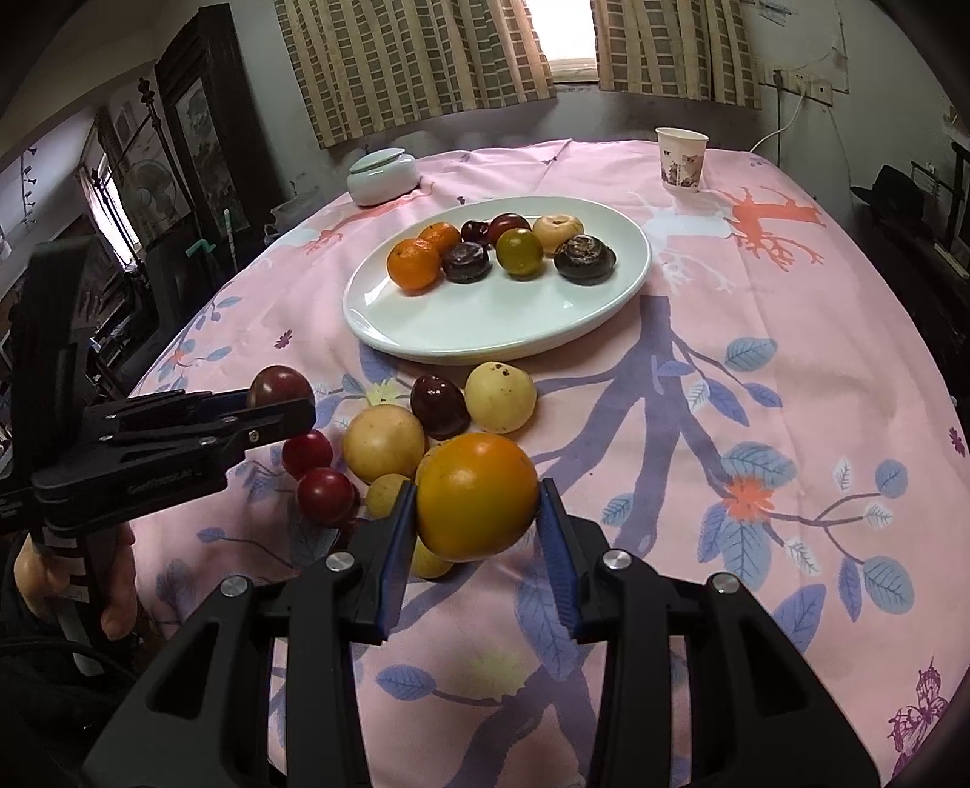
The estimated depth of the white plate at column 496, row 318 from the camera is 27.0 cm.
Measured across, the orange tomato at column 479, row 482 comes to 3.7 cm.
